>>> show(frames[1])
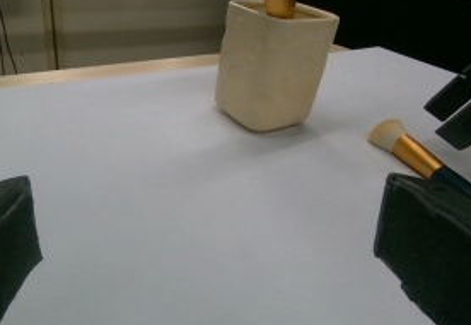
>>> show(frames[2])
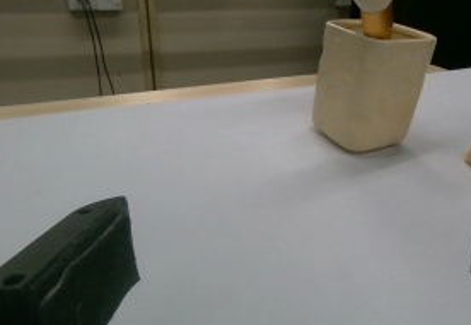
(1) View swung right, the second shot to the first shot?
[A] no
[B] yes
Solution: B
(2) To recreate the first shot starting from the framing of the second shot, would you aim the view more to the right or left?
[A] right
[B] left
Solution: A
